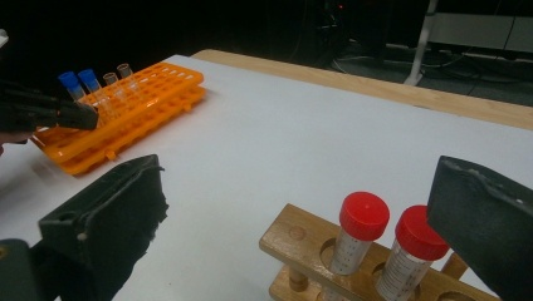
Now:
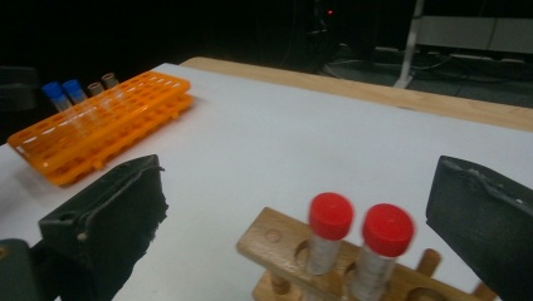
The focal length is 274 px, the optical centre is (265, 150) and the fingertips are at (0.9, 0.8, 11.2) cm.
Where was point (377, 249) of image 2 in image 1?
[413, 251]
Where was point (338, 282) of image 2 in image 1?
[366, 283]
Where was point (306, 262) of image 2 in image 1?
[330, 261]
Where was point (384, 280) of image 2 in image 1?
[414, 283]
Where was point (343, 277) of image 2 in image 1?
[370, 278]
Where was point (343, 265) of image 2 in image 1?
[371, 265]
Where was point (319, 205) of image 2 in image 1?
[353, 204]
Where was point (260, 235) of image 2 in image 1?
[284, 232]
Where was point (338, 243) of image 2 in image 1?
[369, 244]
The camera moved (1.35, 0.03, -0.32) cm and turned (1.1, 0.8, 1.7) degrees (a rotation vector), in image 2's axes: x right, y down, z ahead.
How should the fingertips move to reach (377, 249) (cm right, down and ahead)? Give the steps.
Match in image 1: (413, 251)
Lens distortion: small
Without the rotation = (413, 251) rotated by (-1.1, -0.8, -1.7) degrees = (412, 252)
Disparity in x = 412 − 377 = 35 px
Pixels from centre = 412 − 265 = 147 px
Depth = (focal length × move right − pixels from centre × move ahead) ÷ disparity = (274 × 1.35 − 147 × (-0.32)) ÷ 35 = (369.9 − (-47.04)) ÷ 35 = 416.94 ÷ 35 = 11.9 cm
Right of the camera = (x − centre x) × depth ÷ focal length = (377 − 265) × 11.9 ÷ 274 = 4.9 cm
Down from the camera = (y − centre y) × depth ÷ focal length = (249 − 150) × 11.9 ÷ 274 = 4.3 cm
From the fingertips = (right, down, depth) − fingertips = (4.9, 4.3, 11.9) − (0.9, 0.8, 11.2) = (4.0, 3.5, 0.7) cm
Would closing now pinch that exact spot? no
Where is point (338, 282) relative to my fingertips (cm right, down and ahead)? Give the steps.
Match in image 1: (366, 283)
Lens distortion: small
Without the rotation = (366, 283) rotated by (-1.1, -0.8, -1.7) degrees = (367, 286)
Disparity in x = 367 − 338 = 29 px
Pixels from centre = 367 − 265 = 102 px
Depth = (focal length × move right − pixels from centre × move ahead) ÷ disparity = (274 × 1.35 − 102 × (-0.32)) ÷ 29 = (369.9 − (-32.64)) ÷ 29 = 402.54 ÷ 29 = 13.9 cm
Right of the camera = (x − centre x) × depth ÷ focal length = (338 − 265) × 13.9 ÷ 274 = 3.7 cm
Down from the camera = (y − centre y) × depth ÷ focal length = (282 − 150) × 13.9 ÷ 274 = 6.7 cm
From the fingertips = (right, down, depth) − fingertips = (3.7, 6.7, 13.9) − (0.9, 0.8, 11.2) = (2.8, 5.9, 2.7) cm
Would closing now pinch that exact spot? no
